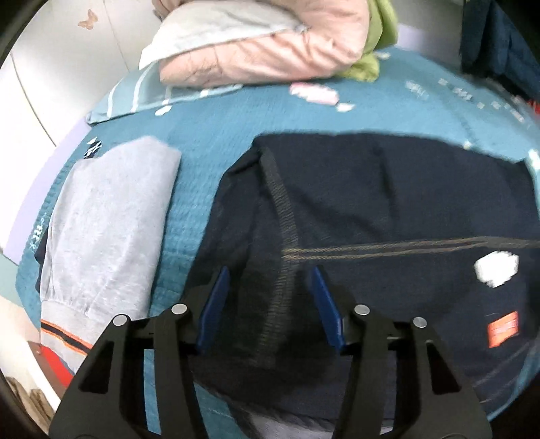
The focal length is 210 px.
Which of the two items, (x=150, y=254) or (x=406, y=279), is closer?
(x=406, y=279)

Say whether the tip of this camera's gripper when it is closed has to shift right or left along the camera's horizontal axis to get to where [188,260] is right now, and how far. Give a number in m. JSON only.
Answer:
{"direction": "left", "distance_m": 0.077}

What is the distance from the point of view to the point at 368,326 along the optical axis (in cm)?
6.3

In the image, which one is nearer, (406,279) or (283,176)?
(406,279)

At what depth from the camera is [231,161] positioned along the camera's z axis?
247mm

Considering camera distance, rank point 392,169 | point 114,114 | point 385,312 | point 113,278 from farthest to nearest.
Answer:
point 114,114
point 392,169
point 113,278
point 385,312

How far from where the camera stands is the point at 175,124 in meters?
0.324

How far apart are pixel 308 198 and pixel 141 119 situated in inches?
16.87

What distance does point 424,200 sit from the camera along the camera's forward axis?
0.148 meters

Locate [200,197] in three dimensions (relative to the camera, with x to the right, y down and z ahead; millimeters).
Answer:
(-77, -23, 224)

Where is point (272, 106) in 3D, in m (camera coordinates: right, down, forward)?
(0.005, -0.179, 0.304)

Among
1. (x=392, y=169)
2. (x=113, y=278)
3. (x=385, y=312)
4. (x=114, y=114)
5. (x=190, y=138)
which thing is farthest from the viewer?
(x=114, y=114)

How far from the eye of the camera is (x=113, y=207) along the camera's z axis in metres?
0.168

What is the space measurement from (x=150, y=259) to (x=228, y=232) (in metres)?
0.077

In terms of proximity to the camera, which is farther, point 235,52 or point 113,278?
point 235,52

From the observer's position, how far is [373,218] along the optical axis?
15.4 centimetres

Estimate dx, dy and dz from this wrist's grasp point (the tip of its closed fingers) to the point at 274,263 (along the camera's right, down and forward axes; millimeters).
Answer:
(4, 0, 22)

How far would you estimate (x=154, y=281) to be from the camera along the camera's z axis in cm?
17.8

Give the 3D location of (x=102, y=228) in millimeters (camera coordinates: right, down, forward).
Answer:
(-168, 11, 159)

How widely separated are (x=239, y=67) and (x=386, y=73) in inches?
14.66

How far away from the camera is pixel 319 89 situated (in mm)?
324

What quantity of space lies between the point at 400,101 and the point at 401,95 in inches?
1.63

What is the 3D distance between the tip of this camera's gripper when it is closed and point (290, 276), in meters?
0.023

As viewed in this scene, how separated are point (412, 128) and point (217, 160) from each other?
29.8cm

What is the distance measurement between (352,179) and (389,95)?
0.937ft

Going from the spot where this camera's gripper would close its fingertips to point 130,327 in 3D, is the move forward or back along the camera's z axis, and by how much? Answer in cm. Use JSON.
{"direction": "back", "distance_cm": 7.0}

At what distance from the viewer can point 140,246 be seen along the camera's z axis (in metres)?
0.160
